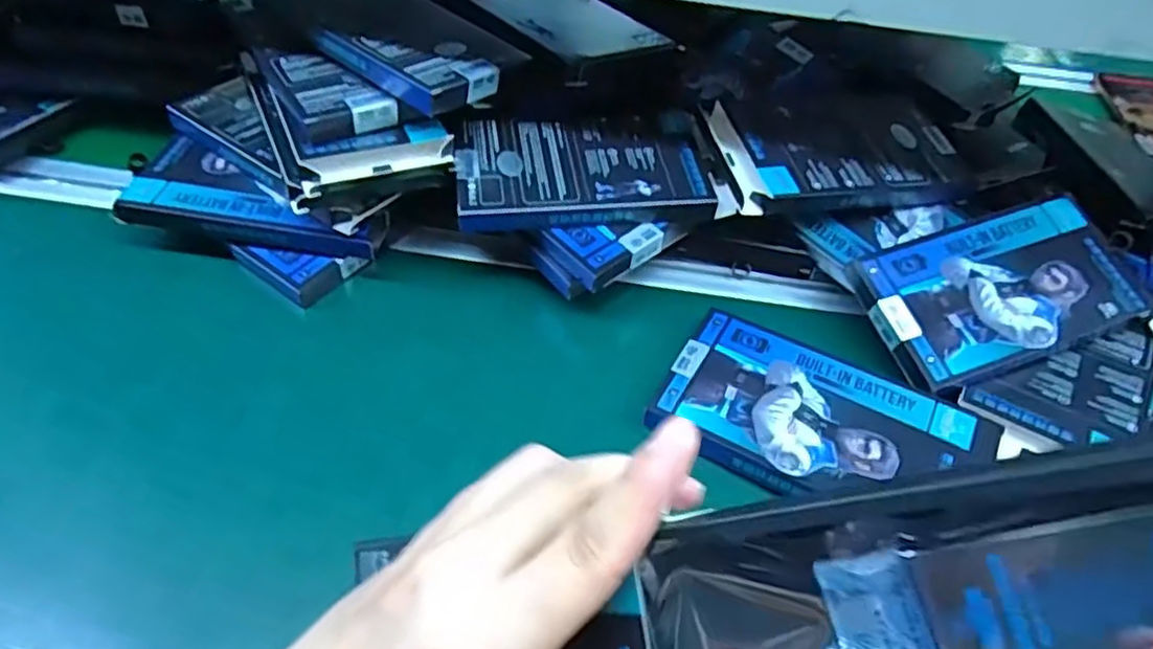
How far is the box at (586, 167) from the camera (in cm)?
47.9
